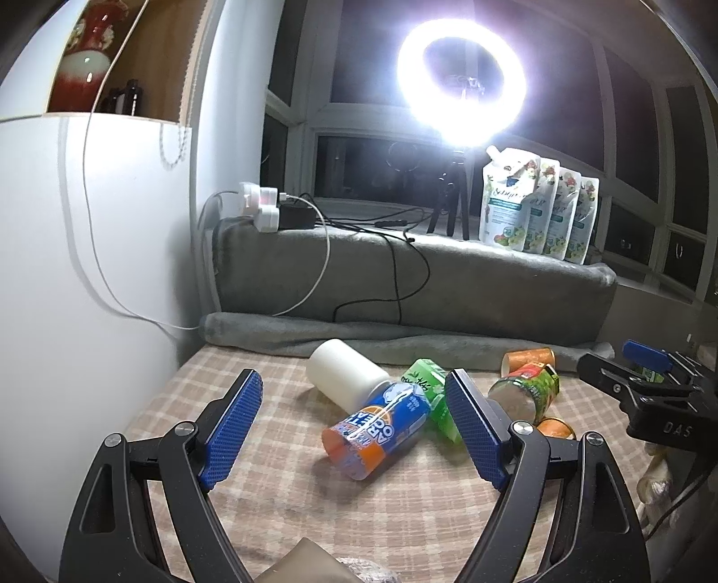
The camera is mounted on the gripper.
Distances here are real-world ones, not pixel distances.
point-to-point distance the spot at pixel (308, 276)–the spot at pixel (494, 498)	411 millimeters
the spot at pixel (308, 276) range from camera	445 millimeters
the spot at pixel (306, 138) depth value	999 millimeters
excess range of the spot at pixel (178, 123) relative to the spot at pixel (265, 489)	107 millimeters
the spot at pixel (435, 516) z distance from camera	199 millimeters
